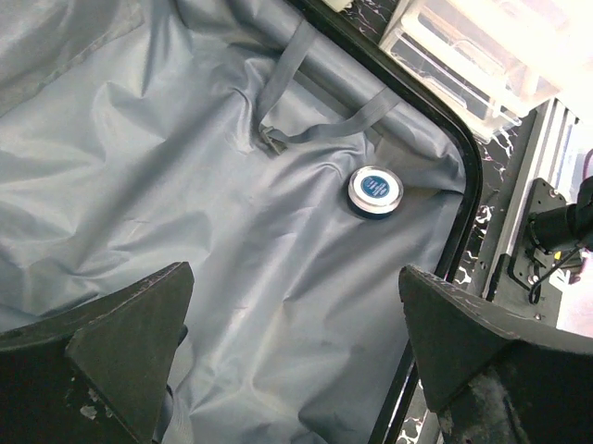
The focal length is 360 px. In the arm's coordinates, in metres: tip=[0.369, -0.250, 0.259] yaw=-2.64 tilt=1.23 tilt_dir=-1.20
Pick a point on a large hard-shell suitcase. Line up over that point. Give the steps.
Large hard-shell suitcase: at (195, 131)
Where the gripper would land: (216, 316)
Offset right in the image ≈ -0.040 m
Offset up in the image ≈ 0.194 m
Image right, in the arm's axes = (cos(yaw), sin(yaw)) = (cos(-2.64), sin(-2.64)) = (-0.877, -0.481)
Image up, in the arm's axes = (-sin(yaw), cos(yaw)) = (0.481, -0.877)
Move = offset right × image right + offset up × image up = -0.040 × (-0.877, -0.481) + 0.194 × (0.481, -0.877) = (0.128, -0.151) m
New position = tip + move = (0.369, -0.250) + (0.128, -0.151) = (0.497, -0.401) m
Length of the move = √(0.128² + (-0.151)²) = 0.198 m
Lined up before moving (within 0.02 m)? 0.198 ≥ 0.02, so no
